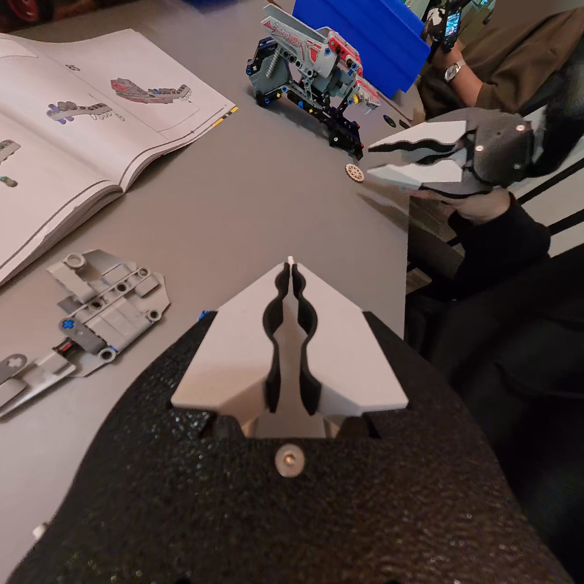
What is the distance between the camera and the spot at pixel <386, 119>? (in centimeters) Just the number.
49.7
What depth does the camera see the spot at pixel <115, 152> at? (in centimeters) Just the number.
18.2
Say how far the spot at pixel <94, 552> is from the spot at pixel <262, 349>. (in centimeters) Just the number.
5.2
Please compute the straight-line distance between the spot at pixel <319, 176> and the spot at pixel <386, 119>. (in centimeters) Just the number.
31.4
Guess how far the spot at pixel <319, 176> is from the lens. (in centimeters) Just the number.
31.4
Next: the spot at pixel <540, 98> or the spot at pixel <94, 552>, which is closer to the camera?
spot at pixel <94, 552>
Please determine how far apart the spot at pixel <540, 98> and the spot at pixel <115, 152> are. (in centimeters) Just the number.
118.9
